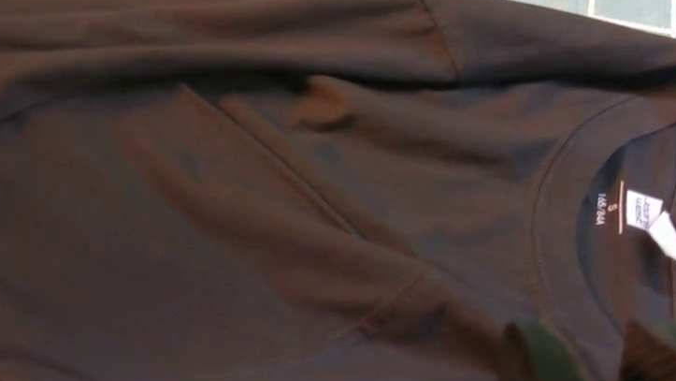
1. camera to the shirt at [137, 137] distance pls
46.6 cm or so.
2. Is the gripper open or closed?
Can't tell from this view
3. Depth estimate for the collar label at [644, 212], please.
It's 45.5 cm away.
4. Please report the distance between the lens and the point at [410, 271].
43.5 cm or so.
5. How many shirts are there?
There is one shirt.
6. distance camera the point at [259, 139]
The camera is 47.1 cm from the point at [259, 139].
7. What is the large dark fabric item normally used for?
Wearing on the upper body
